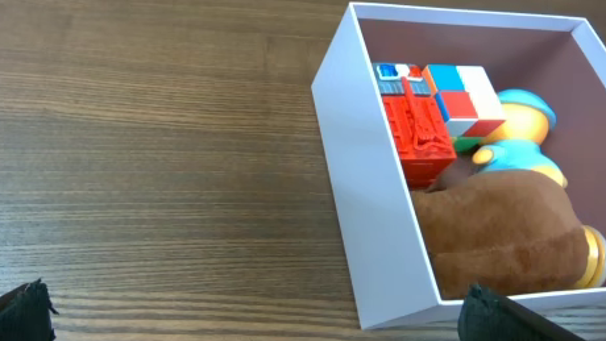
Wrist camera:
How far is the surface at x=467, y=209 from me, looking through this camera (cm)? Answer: Looks like 26.9 cm.
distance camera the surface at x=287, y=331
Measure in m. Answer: Roughly 0.264 m.
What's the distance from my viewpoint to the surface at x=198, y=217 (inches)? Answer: Close to 11.0 in.
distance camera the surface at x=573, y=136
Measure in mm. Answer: Its depth is about 343 mm.
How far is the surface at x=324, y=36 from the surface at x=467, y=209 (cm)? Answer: That's roughly 20.2 cm.
